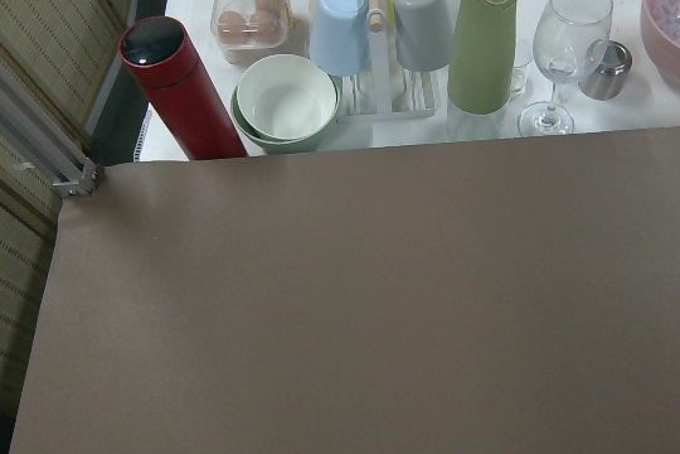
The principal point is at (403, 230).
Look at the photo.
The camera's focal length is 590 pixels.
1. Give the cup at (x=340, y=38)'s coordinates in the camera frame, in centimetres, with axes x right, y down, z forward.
(-7.0, -21.3, 64.9)
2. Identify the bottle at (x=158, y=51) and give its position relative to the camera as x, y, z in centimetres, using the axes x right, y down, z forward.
(-22.7, -16.6, 54.2)
